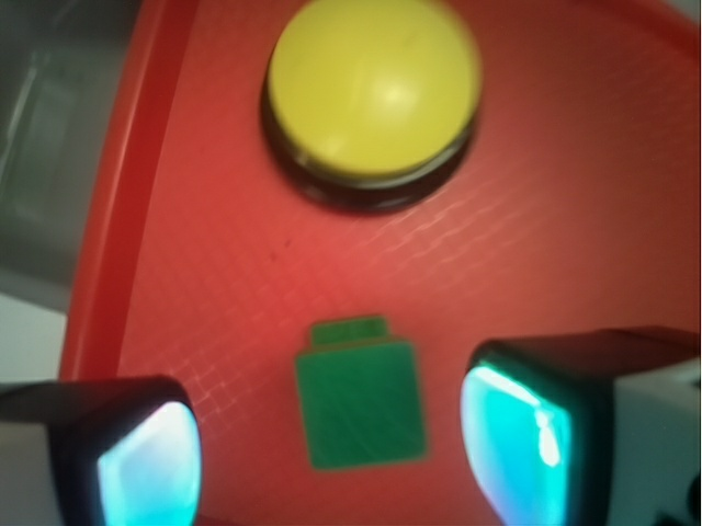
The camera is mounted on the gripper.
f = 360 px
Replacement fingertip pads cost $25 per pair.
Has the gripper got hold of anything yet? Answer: No, nothing
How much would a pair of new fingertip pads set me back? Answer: $25
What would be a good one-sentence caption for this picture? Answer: A robot gripper with glowing fingertips reaches toward a green block and a round yellow-and-black object on a red surface.
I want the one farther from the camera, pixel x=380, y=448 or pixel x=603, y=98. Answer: Pixel x=603, y=98
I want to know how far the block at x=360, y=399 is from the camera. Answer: 3.3 inches
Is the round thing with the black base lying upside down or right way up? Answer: Right way up
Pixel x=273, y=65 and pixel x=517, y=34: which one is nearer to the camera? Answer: Pixel x=273, y=65
